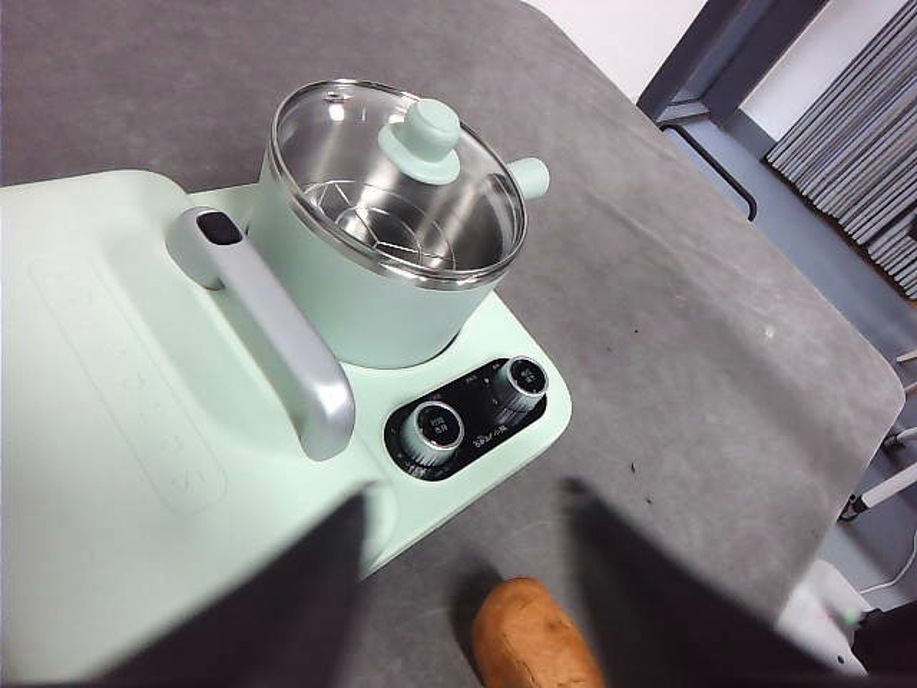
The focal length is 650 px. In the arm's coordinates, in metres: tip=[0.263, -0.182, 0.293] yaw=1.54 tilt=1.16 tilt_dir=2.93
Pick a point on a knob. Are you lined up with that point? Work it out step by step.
Knob: at (434, 429)
Spot straight below the gripper: below the picture
Offset right in the picture: about 0.053 m
Offset up in the picture: about 0.158 m
Picture right, in the arm's axes = (cos(yaw), sin(yaw)) = (cos(1.54), sin(1.54)) = (0.031, 1.000)
Picture up, in the arm's axes = (-sin(yaw), cos(yaw)) = (-1.000, 0.031)
Move = offset right * picture right + offset up * picture up = 0.053 * (0.031, 1.000) + 0.158 * (-1.000, 0.031) = (-0.156, 0.058) m
Goal = tip + move = (0.263, -0.182) + (-0.156, 0.058) = (0.107, -0.124) m
Distance to move = sqrt((-0.156)^2 + 0.058^2) = 0.166 m
Lined up (within 0.02 m)? 0.166 >= 0.02, so no
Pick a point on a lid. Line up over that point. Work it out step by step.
Lid: at (383, 172)
Spot straight below the gripper: below the picture
Offset right in the picture: about -0.010 m
Offset up in the picture: about 0.272 m
Picture right, in the arm's axes = (cos(yaw), sin(yaw)) = (cos(1.54), sin(1.54)) = (0.031, 1.000)
Picture up, in the arm's axes = (-sin(yaw), cos(yaw)) = (-1.000, 0.031)
Move = offset right * picture right + offset up * picture up = -0.010 * (0.031, 1.000) + 0.272 * (-1.000, 0.031) = (-0.272, -0.002) m
Goal = tip + move = (0.263, -0.182) + (-0.272, -0.002) = (-0.009, -0.184) m
Distance to move = sqrt((-0.272)^2 + (-0.002)^2) = 0.272 m
Already lined up (within 0.02 m)? 0.272 >= 0.02, so no
